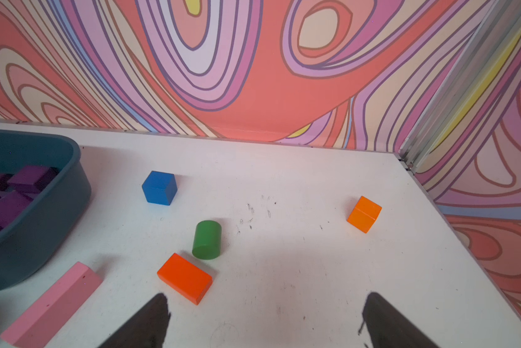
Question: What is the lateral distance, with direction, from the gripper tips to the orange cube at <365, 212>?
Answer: It's 13.3 cm right.

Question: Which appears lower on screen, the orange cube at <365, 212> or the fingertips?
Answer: The fingertips are lower in the photo.

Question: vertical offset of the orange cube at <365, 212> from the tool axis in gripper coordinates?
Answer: The TCP, moving up or down in the end effector's frame to center on the orange cube at <365, 212>, needs to go 6.6 cm down.

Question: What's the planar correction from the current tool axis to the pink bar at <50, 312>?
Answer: 17.6 cm left and 7.4 cm down in the gripper frame.

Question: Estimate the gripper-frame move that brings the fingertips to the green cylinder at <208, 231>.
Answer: The fingertips will meet the green cylinder at <208, 231> after a gripper-frame move of 6.5 cm left, 5.7 cm down and 12.4 cm forward.

